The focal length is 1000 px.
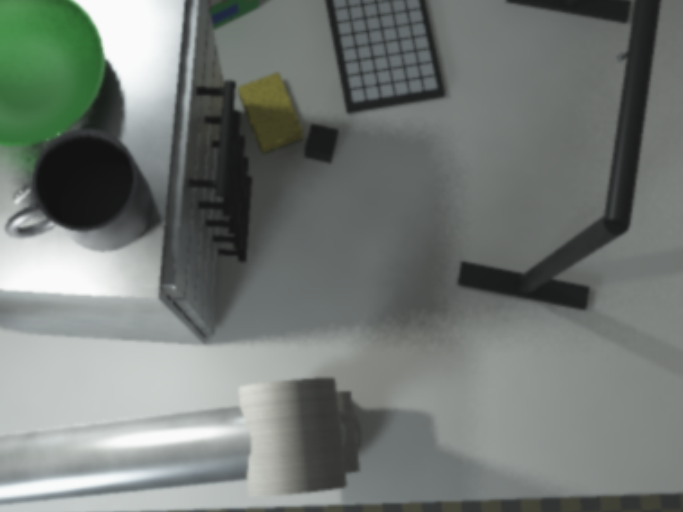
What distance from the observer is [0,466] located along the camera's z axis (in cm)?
83.9

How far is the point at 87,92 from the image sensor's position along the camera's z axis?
0.838m

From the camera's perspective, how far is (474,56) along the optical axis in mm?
1337

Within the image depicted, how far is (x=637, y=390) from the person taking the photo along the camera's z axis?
126.8cm

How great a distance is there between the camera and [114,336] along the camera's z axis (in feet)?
3.935

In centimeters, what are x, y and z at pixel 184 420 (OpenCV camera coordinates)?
(-12.9, 13.5, 81.7)

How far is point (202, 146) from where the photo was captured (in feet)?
3.227

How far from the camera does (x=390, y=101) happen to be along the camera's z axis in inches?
51.42

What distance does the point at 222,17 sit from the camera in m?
1.304

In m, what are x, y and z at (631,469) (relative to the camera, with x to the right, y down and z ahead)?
(0.347, 0.256, 1.251)

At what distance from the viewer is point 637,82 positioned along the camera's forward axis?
0.920m
